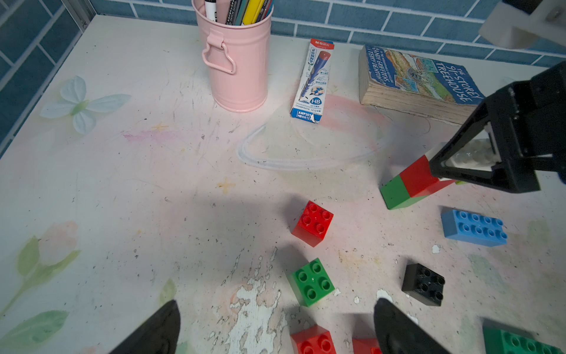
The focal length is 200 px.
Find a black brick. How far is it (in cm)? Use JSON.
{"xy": [424, 283], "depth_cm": 21.8}
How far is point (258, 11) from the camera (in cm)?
22.6
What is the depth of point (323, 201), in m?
0.273
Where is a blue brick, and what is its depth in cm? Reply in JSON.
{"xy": [474, 227], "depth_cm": 25.2}
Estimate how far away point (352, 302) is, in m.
0.226
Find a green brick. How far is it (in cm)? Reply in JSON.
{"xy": [311, 282], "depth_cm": 19.5}
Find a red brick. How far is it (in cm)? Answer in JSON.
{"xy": [312, 223], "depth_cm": 21.9}
